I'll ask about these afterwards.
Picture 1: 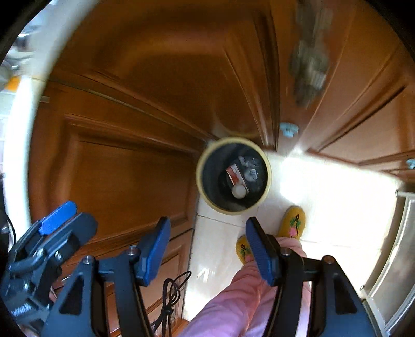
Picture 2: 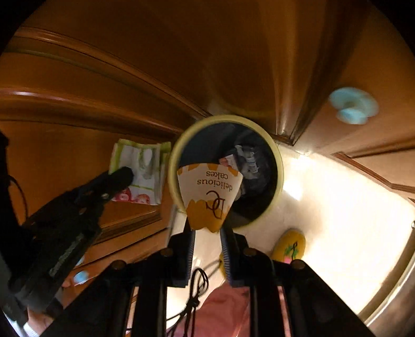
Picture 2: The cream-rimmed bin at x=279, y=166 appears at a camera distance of two hundred seventy-five millimetres.
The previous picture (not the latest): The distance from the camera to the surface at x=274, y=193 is six hundred fifty-two millimetres.
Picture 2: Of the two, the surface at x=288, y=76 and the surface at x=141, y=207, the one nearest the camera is the surface at x=288, y=76.
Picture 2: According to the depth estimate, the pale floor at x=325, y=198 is four hundred sixteen millimetres from the camera.
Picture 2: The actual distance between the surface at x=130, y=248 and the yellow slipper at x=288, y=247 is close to four hundred ninety-two millimetres.
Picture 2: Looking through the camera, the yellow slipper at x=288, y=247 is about four hundred twenty-eight millimetres away.
